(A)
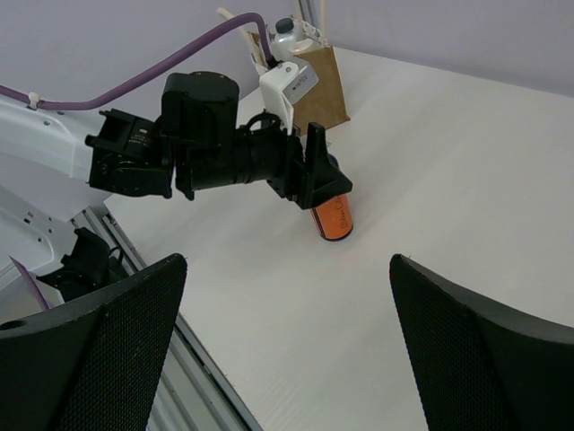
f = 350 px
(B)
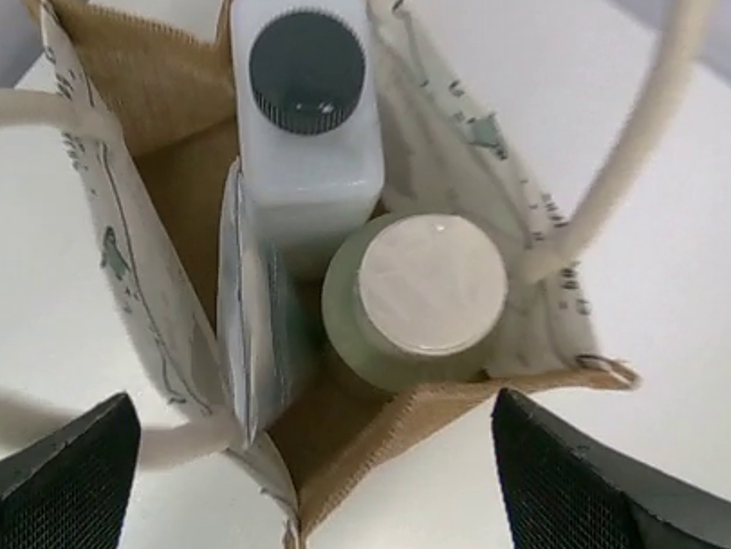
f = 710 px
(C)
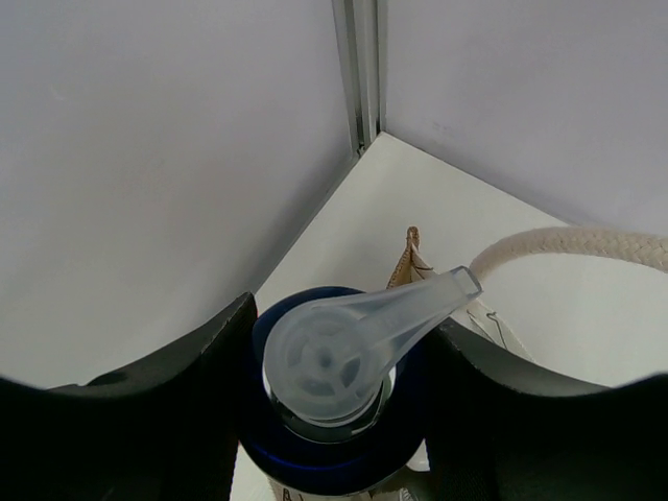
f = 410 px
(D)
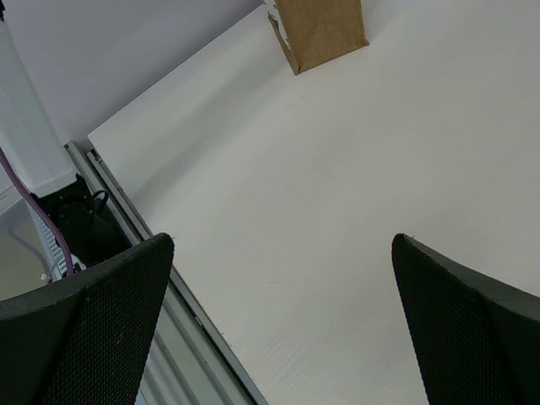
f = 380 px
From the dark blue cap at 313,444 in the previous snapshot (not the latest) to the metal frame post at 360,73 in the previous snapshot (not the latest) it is 35.5 cm.
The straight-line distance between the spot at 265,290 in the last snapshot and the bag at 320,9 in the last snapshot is 43.6 cm.
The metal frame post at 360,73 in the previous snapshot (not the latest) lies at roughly 37.7 cm from the camera.
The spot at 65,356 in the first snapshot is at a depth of 7.2 cm.
